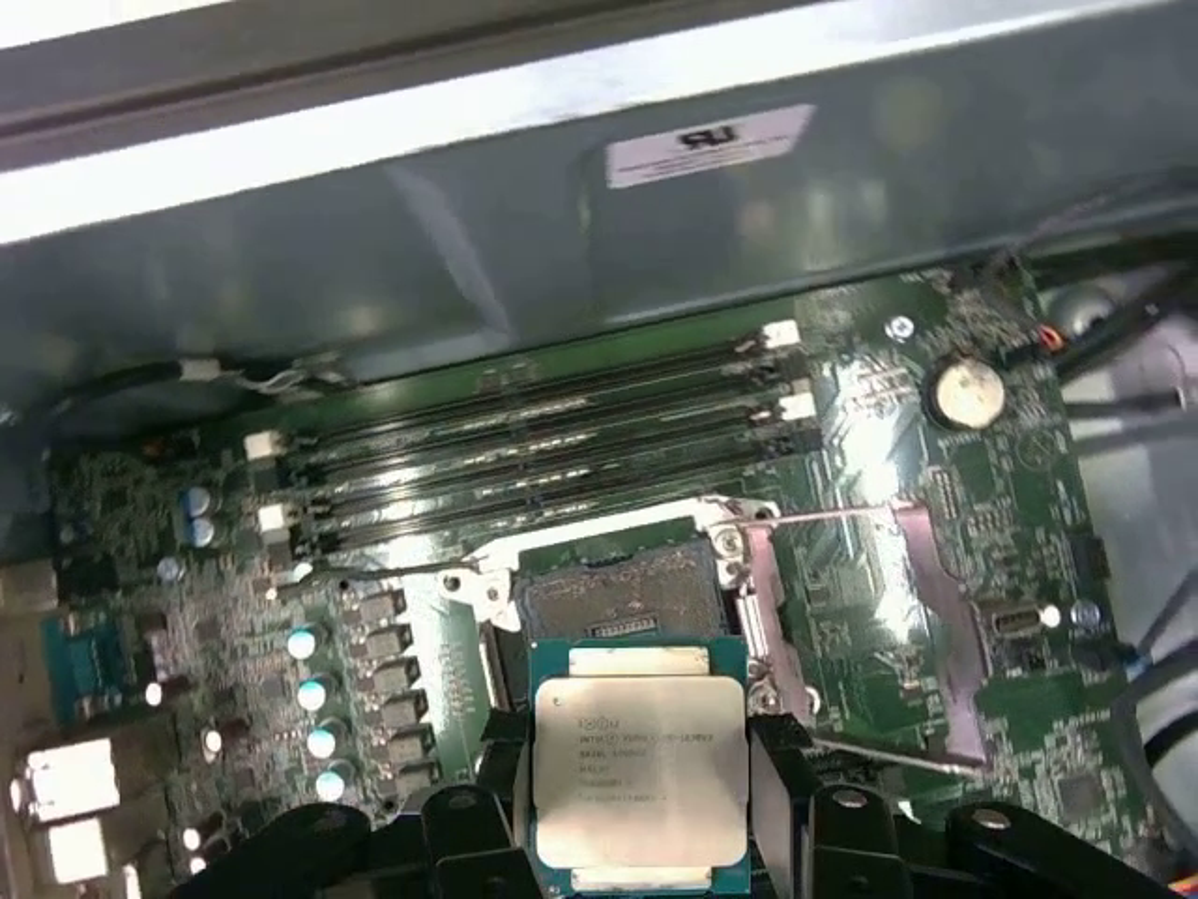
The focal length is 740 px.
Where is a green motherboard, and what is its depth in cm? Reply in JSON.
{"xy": [268, 562], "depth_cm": 22.0}
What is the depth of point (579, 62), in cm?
7.3
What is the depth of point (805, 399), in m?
0.205
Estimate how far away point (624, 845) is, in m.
0.143
